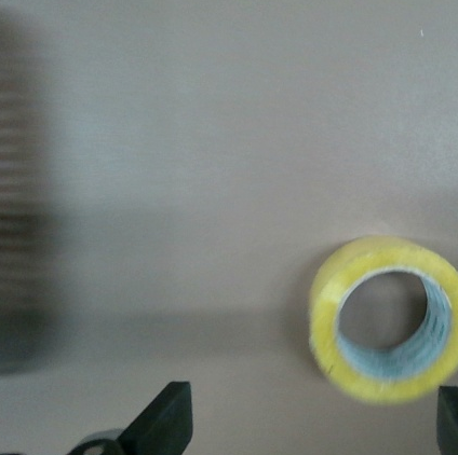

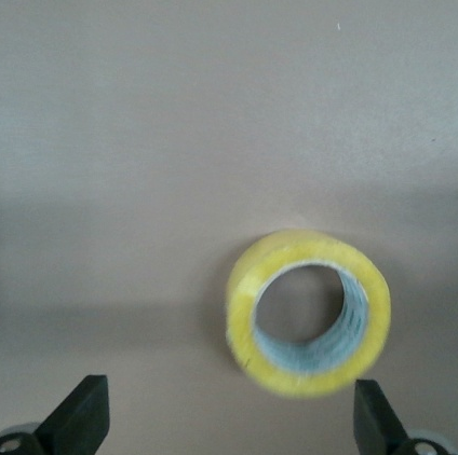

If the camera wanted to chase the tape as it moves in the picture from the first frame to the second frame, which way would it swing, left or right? left
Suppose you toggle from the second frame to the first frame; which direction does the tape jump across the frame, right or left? right
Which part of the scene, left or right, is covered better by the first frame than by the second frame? left
